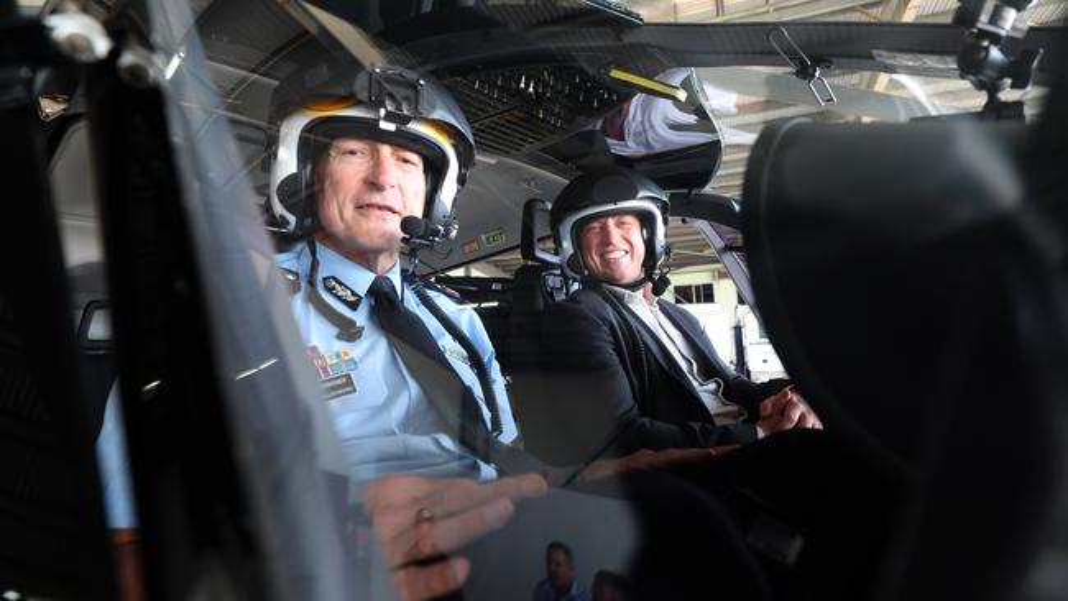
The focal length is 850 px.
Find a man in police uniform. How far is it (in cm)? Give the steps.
Location: (363, 248)
Edge pixels: (350, 77), (416, 472)
Size in pixels = sqrt((416 - 350)^2 + (472 - 77)^2) = 400 px
True size: about 59.2 cm
Distance from the camera = focal length * true size / size in pixels = 850 * 59.2 / 400 = 125.8 cm
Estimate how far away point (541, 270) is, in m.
1.93
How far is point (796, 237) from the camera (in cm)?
61.2
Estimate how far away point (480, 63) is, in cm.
131.7
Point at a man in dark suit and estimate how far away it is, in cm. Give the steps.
Location: (636, 340)
Edge pixels: (564, 189), (689, 445)
Size in pixels = sqrt((689 - 564)^2 + (445 - 189)^2) = 285 px
True size: about 60.1 cm
Distance from the camera = focal length * true size / size in pixels = 850 * 60.1 / 285 = 179.2 cm
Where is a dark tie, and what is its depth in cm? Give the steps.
Location: (441, 380)
Edge pixels: (372, 283), (510, 472)
Size in pixels = sqrt((510 - 372)^2 + (472 - 283)^2) = 234 px
True size: about 35.7 cm
Distance from the camera = focal length * true size / size in pixels = 850 * 35.7 / 234 = 129.7 cm
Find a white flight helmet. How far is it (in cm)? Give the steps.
Location: (365, 119)
Edge pixels: (275, 142), (470, 128)
Size in pixels = sqrt((470 - 275)^2 + (142 - 128)^2) = 196 px
True size: about 29.0 cm
Distance from the camera = focal length * true size / size in pixels = 850 * 29.0 / 196 = 125.8 cm
